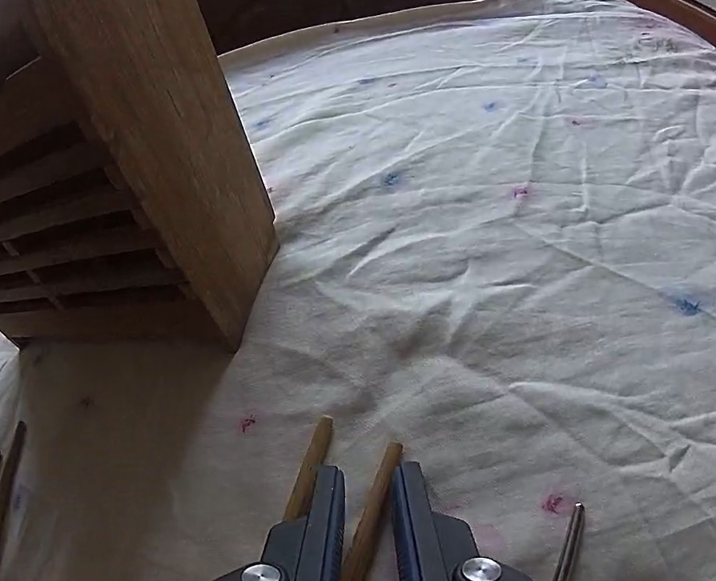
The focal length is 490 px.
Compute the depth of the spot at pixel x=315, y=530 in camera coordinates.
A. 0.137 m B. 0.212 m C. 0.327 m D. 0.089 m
D
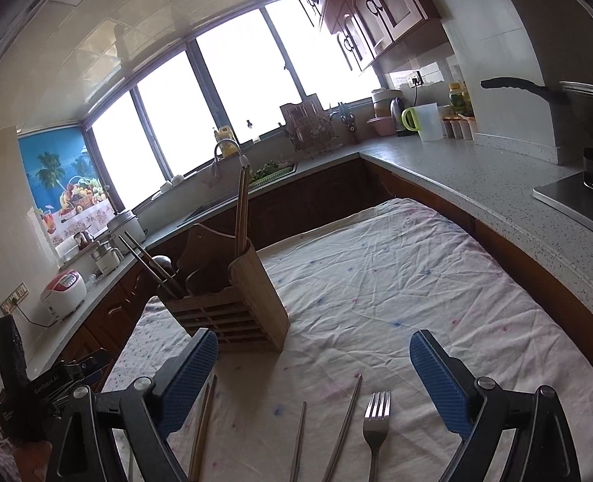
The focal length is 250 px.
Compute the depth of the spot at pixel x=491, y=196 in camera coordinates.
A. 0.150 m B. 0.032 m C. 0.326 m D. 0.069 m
C
